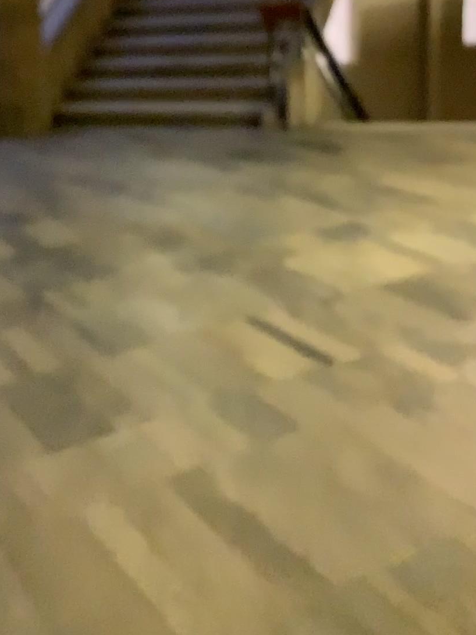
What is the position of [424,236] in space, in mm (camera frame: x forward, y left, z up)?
(4480, -867, 382)

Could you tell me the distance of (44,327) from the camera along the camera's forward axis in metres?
3.56

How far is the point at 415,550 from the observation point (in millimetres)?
2262

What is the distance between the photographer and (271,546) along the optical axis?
2289 mm

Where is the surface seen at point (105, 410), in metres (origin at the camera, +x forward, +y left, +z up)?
(2.93, 0.41, -0.28)

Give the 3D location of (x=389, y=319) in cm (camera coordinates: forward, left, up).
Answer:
(355, -55, 0)

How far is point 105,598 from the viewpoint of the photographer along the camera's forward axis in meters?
2.12

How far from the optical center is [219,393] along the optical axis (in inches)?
119

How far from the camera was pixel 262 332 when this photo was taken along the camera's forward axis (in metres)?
3.47

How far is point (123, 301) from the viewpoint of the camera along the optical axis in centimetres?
378

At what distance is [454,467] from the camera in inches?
102

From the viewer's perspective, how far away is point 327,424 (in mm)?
2827
